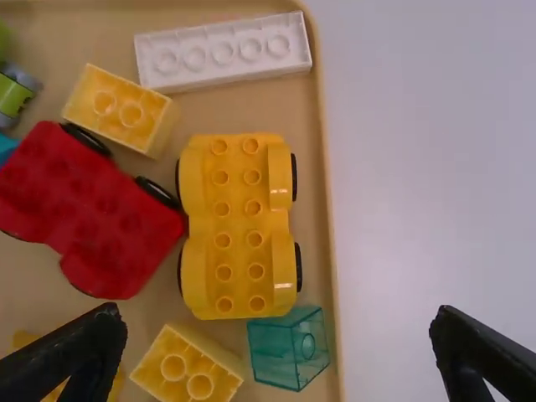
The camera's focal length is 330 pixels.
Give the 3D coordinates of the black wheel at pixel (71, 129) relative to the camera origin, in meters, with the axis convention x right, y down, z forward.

(-0.105, -0.039, 0.167)

